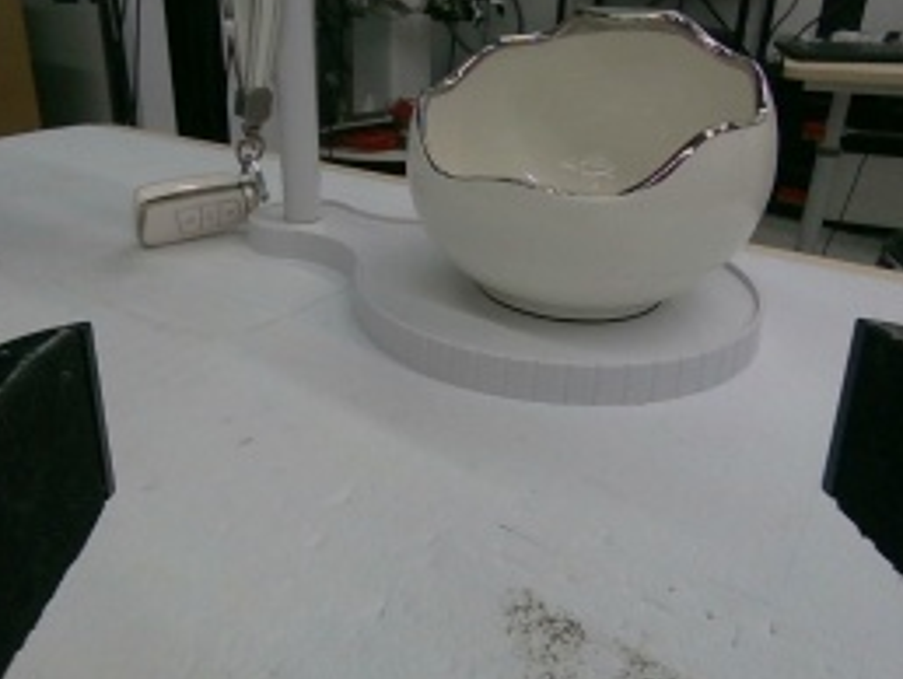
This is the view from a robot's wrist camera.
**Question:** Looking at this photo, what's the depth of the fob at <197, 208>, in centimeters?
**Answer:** About 40.6 cm.

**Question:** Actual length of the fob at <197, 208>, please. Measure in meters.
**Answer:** About 0.069 m.

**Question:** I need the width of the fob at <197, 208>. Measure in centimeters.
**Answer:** About 3.0 cm.

